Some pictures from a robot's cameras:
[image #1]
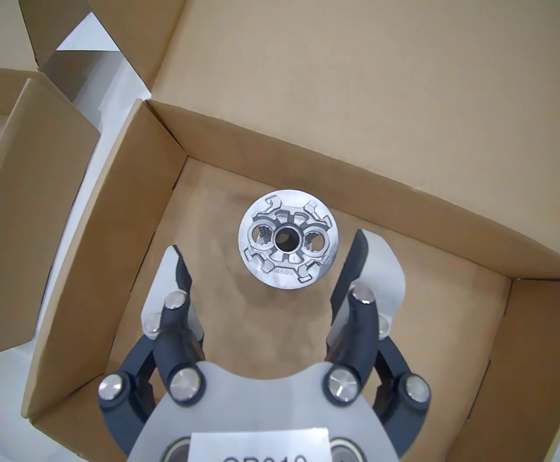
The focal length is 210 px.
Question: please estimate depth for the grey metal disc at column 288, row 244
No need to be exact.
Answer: The camera is 0.12 meters from the grey metal disc at column 288, row 244.

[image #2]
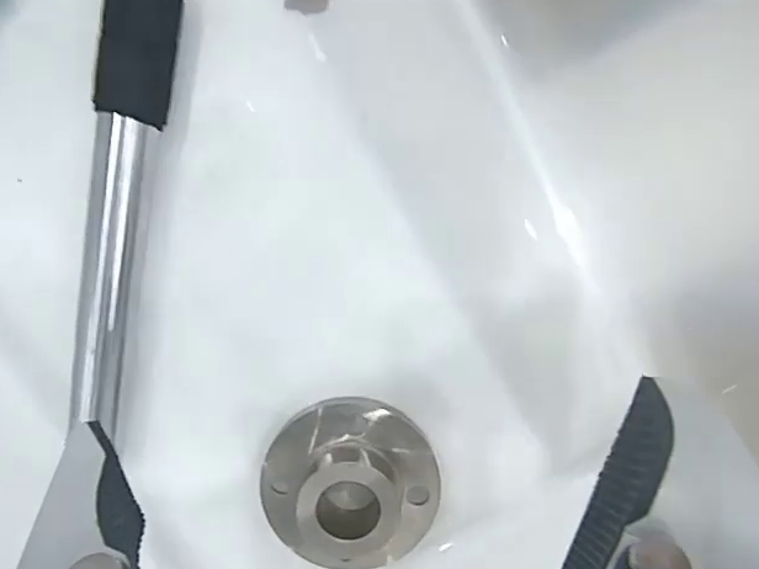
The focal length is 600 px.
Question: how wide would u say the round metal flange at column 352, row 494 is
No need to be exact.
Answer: About 0.06 meters.

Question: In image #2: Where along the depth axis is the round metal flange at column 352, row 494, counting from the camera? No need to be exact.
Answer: 0.19 meters from the camera.

